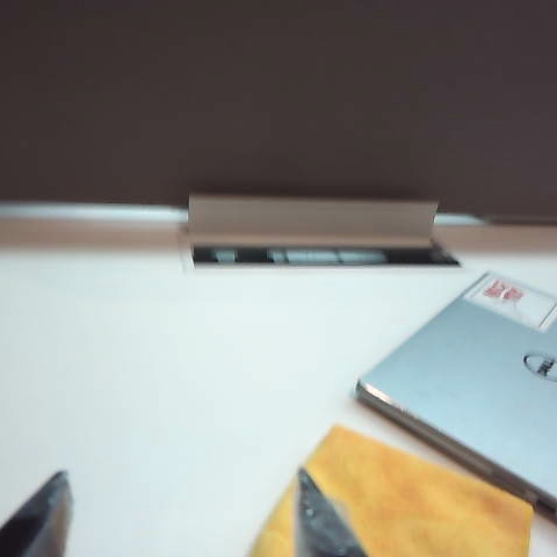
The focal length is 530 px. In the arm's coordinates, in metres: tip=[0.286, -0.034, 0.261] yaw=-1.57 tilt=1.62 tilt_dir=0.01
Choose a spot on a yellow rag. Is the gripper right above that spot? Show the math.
Yellow rag: at (410, 500)
Where the gripper would land: below the picture
Error right in the picture ~ 0.143 m
Error up in the picture ~ 0.191 m
Picture right, in the arm's axes = (cos(yaw), sin(yaw)) = (cos(-1.57), sin(-1.57)) = (0.001, -1.000)
Picture up, in the arm's axes = (-sin(yaw), cos(yaw)) = (1.000, 0.001)
Move = error right * picture right + error up * picture up = 0.143 * (0.001, -1.000) + 0.191 * (1.000, 0.001) = (0.191, -0.143) m
New position = tip + move = (0.286, -0.034) + (0.191, -0.143) = (0.477, -0.177) m
Length of the move = sqrt(0.191**2 + (-0.143)**2) = 0.239 m
Lined up (within 0.02 m)? 0.239 >= 0.02, so no
